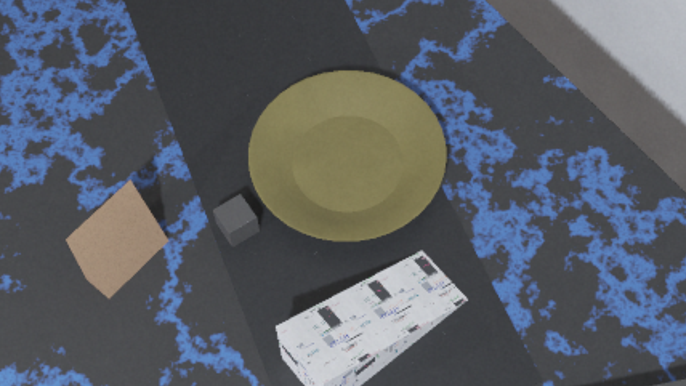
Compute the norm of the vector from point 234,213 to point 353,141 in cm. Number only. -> 14.9
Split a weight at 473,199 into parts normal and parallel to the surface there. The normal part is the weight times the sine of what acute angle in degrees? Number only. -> 90
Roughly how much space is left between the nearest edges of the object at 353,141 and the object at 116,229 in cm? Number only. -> 9.7
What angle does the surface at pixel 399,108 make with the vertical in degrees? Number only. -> 59
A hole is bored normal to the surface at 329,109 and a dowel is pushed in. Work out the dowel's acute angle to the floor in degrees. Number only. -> 68
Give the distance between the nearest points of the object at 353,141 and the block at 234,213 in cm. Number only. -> 1.4
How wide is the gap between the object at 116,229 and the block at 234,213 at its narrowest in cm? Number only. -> 4.8
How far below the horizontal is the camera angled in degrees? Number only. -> 62
